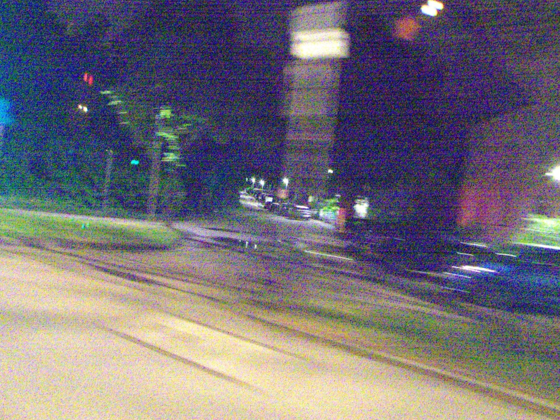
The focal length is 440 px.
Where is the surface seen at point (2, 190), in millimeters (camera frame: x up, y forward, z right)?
(1110, 24355, -15996)

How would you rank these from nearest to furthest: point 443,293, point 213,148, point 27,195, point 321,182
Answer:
1. point 443,293
2. point 27,195
3. point 321,182
4. point 213,148

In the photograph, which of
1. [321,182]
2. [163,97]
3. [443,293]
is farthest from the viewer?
[321,182]

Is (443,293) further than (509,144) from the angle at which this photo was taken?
No

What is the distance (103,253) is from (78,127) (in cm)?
2121

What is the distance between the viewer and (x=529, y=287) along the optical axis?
33.7ft

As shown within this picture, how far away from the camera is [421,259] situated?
13815mm

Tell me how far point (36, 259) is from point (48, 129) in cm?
2322

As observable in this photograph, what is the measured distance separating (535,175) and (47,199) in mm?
27017

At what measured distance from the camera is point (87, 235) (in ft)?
36.5

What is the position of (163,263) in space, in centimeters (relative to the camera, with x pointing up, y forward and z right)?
(-117, 980, -263)

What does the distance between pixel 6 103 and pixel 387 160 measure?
2612 centimetres

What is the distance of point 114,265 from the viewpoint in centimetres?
810

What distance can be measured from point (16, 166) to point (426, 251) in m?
23.6

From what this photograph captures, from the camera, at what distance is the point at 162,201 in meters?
32.4

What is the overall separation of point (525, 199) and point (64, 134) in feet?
90.5

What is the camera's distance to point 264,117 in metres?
16.6

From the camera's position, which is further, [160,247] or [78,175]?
[78,175]

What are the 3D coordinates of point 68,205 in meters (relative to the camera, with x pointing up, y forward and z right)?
(0.26, 26.10, -12.93)

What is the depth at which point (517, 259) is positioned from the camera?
409 inches

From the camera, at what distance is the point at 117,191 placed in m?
29.0

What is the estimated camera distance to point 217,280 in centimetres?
841

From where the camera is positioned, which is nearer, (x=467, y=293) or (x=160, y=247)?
(x=467, y=293)
